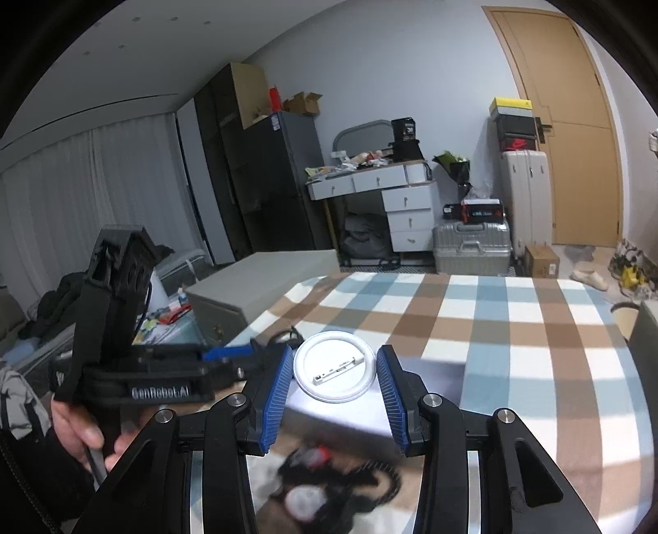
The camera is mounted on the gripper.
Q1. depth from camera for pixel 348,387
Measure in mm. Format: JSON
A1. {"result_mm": 114}

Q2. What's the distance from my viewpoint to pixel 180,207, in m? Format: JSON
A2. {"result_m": 2.865}

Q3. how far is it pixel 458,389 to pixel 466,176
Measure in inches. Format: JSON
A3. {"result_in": 70.1}

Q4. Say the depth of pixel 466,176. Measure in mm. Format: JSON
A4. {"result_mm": 1534}

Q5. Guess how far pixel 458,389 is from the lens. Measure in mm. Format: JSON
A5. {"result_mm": 226}

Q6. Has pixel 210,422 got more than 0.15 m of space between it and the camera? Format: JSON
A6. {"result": false}

